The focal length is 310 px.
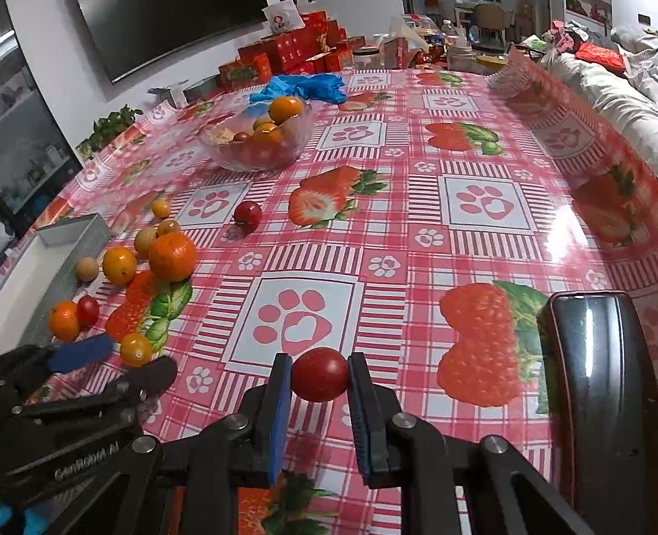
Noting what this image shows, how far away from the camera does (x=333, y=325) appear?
6.84 inches

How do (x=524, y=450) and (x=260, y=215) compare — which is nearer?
(x=524, y=450)

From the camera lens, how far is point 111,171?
0.473 meters

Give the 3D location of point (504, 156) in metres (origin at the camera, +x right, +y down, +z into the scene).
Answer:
(0.180, -0.115, 0.262)

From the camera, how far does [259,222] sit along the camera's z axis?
0.804 feet

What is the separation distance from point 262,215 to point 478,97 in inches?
15.08

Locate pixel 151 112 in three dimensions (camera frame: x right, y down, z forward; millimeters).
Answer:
(-420, -384, 582)

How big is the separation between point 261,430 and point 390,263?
0.146 meters

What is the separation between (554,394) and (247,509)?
167 mm

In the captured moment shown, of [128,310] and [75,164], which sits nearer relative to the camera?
[128,310]

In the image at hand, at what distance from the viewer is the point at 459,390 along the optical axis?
0.135 meters

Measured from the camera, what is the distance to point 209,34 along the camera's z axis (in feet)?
5.861

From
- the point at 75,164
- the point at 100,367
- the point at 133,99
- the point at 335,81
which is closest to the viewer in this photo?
the point at 100,367

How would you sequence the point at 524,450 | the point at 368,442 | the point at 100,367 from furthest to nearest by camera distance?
the point at 100,367
the point at 524,450
the point at 368,442

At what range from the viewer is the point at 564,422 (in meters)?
0.106

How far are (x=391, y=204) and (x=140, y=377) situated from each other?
0.212 m

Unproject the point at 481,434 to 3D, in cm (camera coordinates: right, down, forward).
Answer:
(7.4, 7.8, 11.7)

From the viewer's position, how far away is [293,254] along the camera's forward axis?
0.714ft

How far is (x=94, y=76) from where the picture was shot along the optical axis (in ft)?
3.914

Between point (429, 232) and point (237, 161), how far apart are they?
0.196 metres

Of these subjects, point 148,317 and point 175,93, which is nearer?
point 148,317

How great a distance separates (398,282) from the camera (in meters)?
0.186

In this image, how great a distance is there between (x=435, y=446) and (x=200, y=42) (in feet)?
9.082
